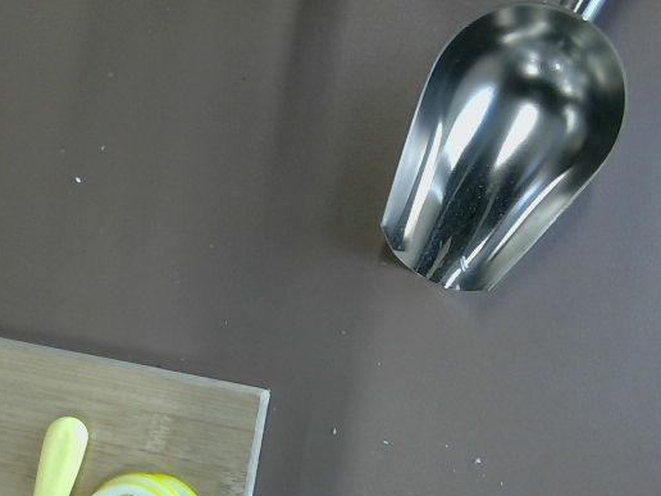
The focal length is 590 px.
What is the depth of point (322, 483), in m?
0.331
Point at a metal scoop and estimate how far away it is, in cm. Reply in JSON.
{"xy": [519, 115], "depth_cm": 30.4}
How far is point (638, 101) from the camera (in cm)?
32.2
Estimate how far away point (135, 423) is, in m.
0.321
